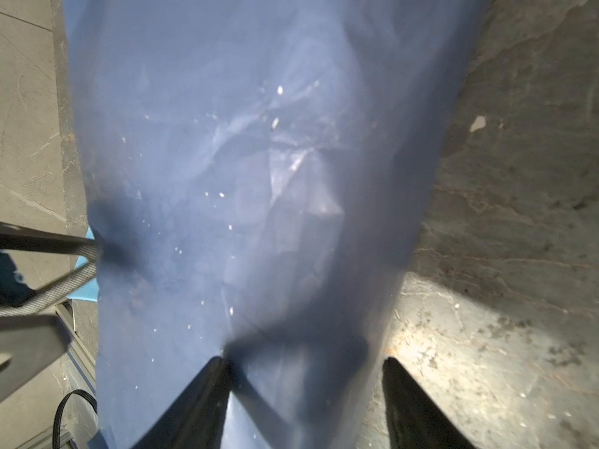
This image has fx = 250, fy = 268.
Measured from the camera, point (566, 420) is 98 mm away.
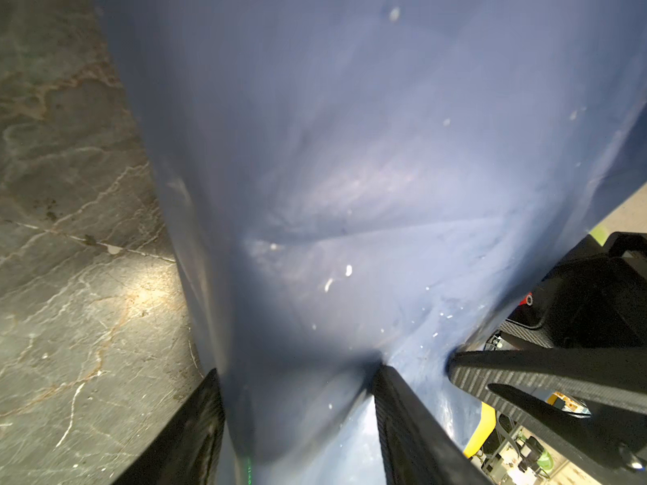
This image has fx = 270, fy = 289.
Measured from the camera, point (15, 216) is 72 mm away.
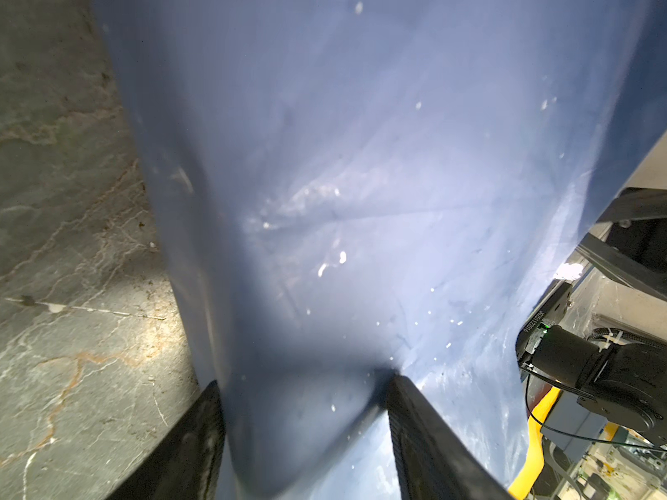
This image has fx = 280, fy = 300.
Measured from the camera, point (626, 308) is 665 mm away.
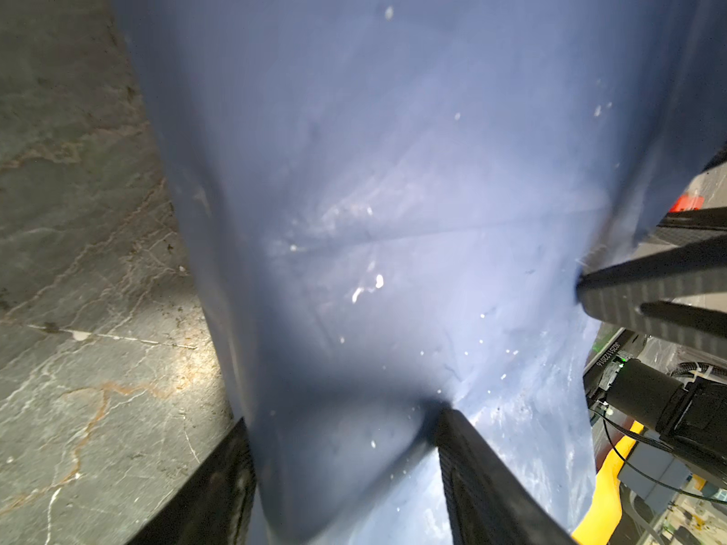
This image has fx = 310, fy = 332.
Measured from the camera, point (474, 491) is 71 mm away.
